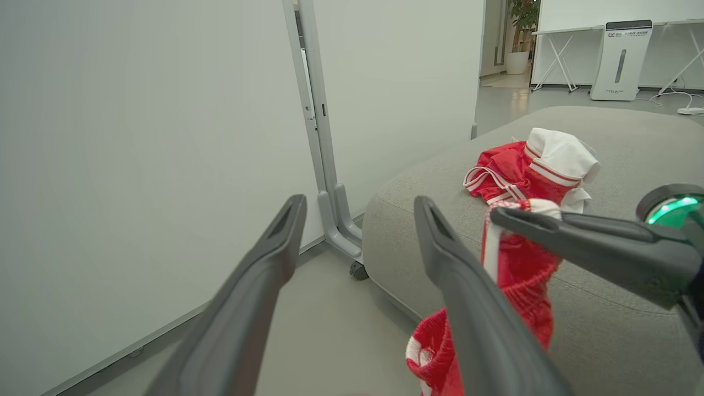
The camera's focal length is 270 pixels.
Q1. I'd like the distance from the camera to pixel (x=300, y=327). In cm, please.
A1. ~67.7 centimeters.

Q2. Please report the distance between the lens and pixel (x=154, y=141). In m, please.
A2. ~0.528 meters.

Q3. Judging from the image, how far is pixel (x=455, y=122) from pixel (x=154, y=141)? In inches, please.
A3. ~46.0 inches.

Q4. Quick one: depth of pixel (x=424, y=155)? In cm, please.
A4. ~116.5 centimeters.

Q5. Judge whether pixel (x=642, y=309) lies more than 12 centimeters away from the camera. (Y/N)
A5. Y.

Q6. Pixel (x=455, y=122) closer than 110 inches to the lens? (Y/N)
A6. Y.

